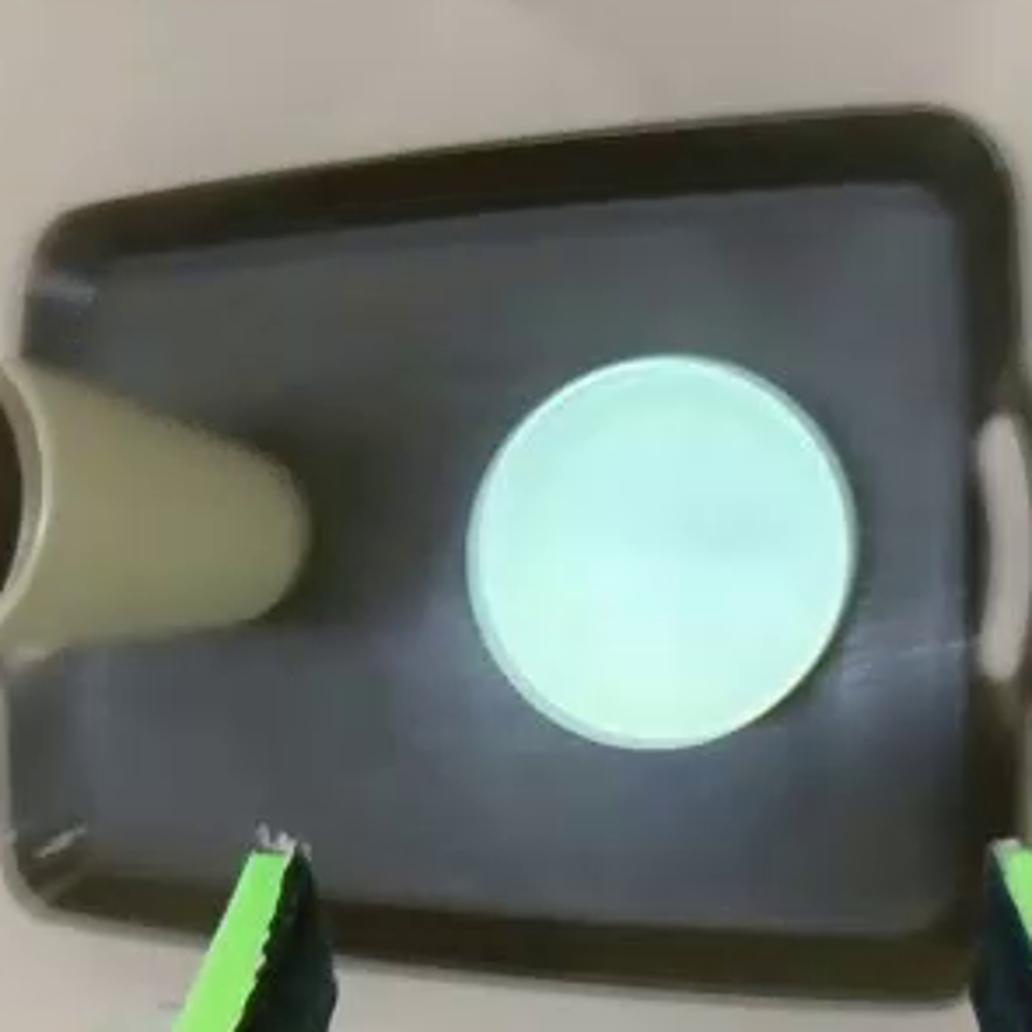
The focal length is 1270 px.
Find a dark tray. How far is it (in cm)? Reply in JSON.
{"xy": [365, 316], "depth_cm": 47.0}
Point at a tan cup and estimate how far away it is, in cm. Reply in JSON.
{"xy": [180, 540], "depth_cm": 37.7}
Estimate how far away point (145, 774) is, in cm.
48.0
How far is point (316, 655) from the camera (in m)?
0.464
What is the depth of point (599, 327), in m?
0.445
